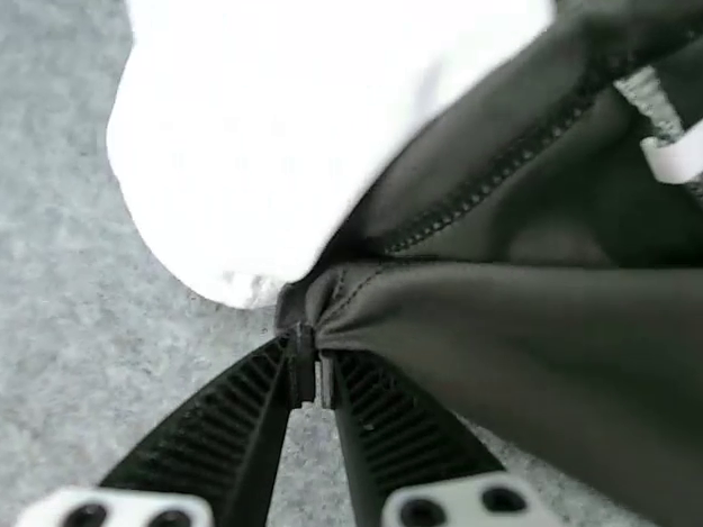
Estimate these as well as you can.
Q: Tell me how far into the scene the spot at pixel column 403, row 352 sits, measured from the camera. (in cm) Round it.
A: 14 centimeters
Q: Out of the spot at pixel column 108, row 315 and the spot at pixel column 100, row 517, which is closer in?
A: The spot at pixel column 100, row 517
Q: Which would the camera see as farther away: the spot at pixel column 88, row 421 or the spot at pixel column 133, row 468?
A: The spot at pixel column 88, row 421
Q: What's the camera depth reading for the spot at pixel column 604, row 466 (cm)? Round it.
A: 15 centimeters
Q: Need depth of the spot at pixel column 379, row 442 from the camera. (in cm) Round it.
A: 9 centimeters
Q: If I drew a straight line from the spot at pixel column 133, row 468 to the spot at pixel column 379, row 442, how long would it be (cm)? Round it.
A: 4 centimeters
